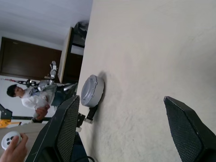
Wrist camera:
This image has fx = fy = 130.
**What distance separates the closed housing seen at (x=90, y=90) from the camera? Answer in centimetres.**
34.9

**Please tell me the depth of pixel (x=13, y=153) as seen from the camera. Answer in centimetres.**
41.4

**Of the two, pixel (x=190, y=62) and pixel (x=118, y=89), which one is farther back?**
pixel (x=118, y=89)

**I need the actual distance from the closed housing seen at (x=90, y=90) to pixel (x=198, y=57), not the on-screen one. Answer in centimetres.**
26.0

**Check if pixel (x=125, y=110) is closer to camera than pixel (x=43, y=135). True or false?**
False

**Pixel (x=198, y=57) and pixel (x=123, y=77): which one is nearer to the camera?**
pixel (x=198, y=57)

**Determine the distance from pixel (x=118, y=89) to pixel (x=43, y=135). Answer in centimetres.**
20.9

